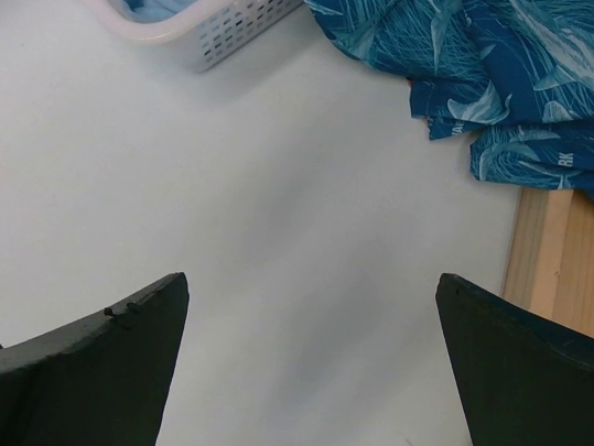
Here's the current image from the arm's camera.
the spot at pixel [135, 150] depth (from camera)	36.8 centimeters.
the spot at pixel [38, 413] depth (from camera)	7.1 centimeters.
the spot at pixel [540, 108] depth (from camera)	27.4 centimeters.
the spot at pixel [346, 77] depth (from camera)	37.3 centimeters.
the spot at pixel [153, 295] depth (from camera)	12.1 centimeters.
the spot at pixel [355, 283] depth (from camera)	32.9 centimeters.
